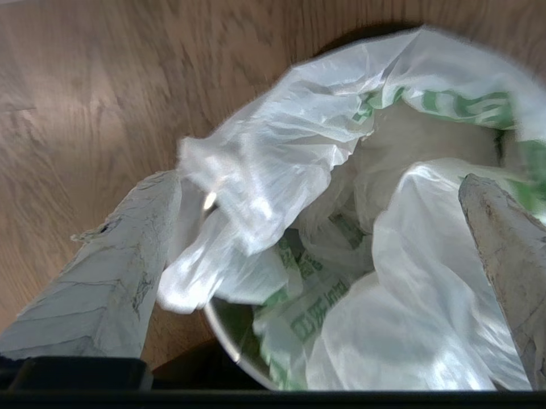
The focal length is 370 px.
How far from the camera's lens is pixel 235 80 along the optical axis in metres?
0.451

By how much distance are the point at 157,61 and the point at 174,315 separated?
41.6 cm

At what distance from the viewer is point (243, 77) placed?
0.447m

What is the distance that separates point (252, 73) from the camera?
44.3cm

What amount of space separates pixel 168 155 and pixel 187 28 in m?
0.166

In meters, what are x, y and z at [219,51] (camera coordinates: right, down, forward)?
(-0.064, -0.184, 0.443)

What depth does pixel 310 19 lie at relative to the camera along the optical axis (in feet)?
1.322

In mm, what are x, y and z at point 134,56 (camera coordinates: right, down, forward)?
(-176, -189, 474)

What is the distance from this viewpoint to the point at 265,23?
1.368ft

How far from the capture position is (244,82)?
17.68 inches

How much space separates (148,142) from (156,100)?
61mm

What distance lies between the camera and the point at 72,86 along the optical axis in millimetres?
514

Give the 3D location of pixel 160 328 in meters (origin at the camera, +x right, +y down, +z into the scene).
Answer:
(-0.205, 0.226, 0.674)

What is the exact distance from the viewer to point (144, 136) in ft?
1.686

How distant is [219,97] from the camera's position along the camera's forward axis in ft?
1.526

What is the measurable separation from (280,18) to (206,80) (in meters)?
0.118
